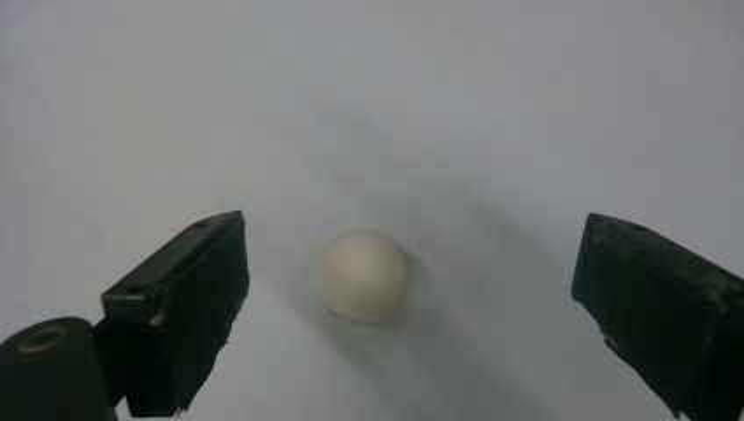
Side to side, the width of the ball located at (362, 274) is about 4.0 centimeters.
